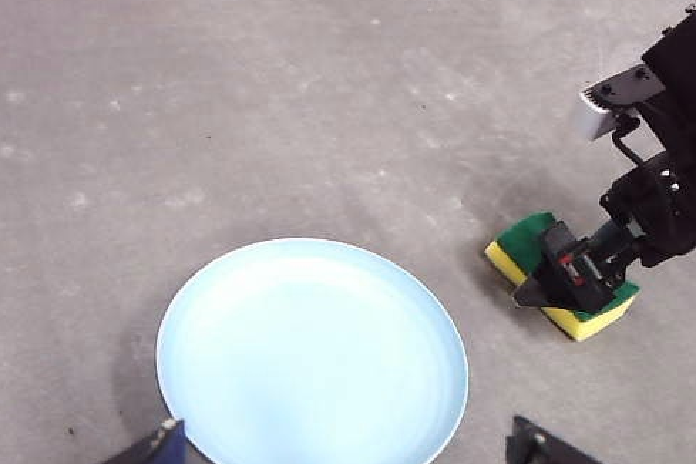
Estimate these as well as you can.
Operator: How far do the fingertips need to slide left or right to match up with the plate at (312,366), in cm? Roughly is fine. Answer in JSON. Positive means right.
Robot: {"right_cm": -2}
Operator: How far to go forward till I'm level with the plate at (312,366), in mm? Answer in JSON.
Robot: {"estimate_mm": 275}
